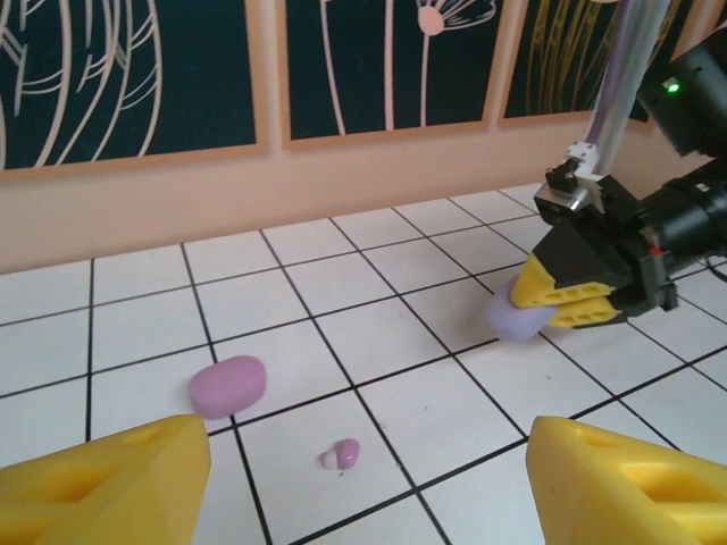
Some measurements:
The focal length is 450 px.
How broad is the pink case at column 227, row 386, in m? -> 0.060 meters
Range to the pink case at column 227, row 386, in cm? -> 34.1 centimeters
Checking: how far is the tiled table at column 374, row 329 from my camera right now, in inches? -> 17.3 inches
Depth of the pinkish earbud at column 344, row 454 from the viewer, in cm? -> 31.0 centimeters
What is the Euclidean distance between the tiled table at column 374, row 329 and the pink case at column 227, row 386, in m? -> 0.155 meters
